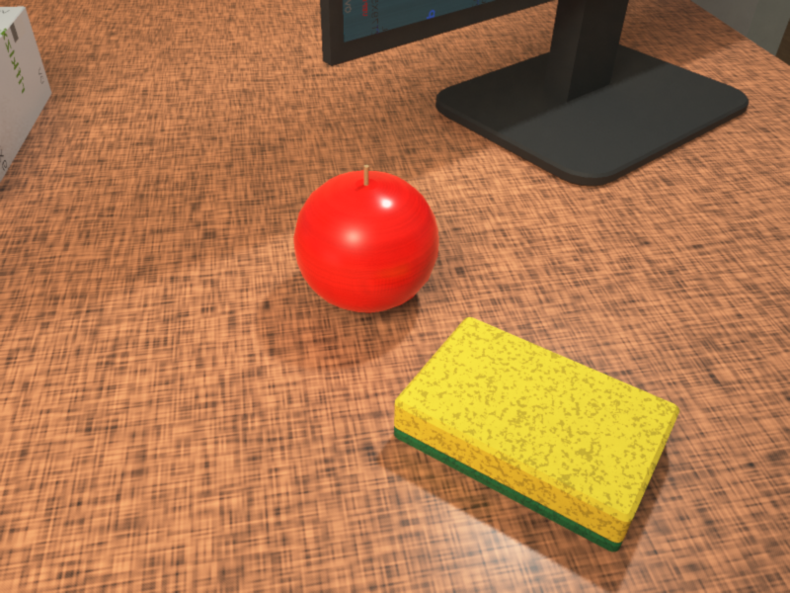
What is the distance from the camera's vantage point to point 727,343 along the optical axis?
0.372 m

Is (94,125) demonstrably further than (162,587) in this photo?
Yes

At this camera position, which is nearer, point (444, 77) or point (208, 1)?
point (444, 77)

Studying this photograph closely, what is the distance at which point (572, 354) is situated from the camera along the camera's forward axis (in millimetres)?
363

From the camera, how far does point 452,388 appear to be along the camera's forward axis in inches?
12.23

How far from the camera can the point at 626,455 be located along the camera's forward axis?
286 millimetres

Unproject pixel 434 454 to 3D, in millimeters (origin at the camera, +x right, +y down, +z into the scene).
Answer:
(17, 69, 309)

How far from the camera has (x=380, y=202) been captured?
0.343 meters

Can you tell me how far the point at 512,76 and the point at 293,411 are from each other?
0.388m

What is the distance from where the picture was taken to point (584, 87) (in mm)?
570

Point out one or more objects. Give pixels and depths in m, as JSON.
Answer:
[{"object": "sponge", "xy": [537, 429], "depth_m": 0.295}]

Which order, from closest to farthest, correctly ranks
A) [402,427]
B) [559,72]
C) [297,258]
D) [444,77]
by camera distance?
[402,427] < [297,258] < [559,72] < [444,77]

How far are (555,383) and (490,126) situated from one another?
27.3 cm

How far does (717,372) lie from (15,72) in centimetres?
49.9

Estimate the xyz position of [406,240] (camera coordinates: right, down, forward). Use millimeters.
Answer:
(5, -27, 342)

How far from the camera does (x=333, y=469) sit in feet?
1.005

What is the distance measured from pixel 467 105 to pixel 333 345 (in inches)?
10.79

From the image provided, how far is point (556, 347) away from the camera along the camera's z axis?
0.367 m
